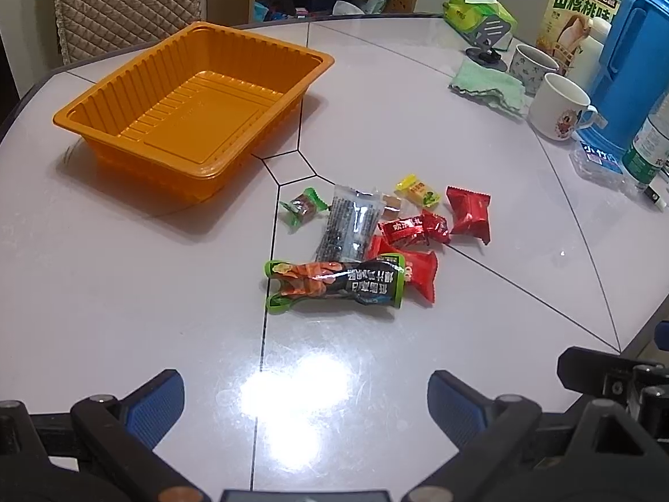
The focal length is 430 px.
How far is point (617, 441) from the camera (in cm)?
7.0
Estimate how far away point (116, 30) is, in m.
0.998
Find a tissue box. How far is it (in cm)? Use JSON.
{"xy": [481, 16], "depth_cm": 68.2}
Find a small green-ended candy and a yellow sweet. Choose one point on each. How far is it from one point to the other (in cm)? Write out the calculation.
Small green-ended candy: pixel (303, 205), depth ≈ 40.3 cm
Yellow sweet: pixel (418, 190), depth ≈ 43.8 cm
Difference across the image ≈ 12.4 cm
Depth difference = 43.8 - 40.3 = 3.5 cm
Total distance = √(difference across the image² + depth difference²) = √(12.4² + 3.5²) = 12.9 cm
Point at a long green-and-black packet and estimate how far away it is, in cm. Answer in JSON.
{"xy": [338, 282], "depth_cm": 33.9}
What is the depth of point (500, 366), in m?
0.348
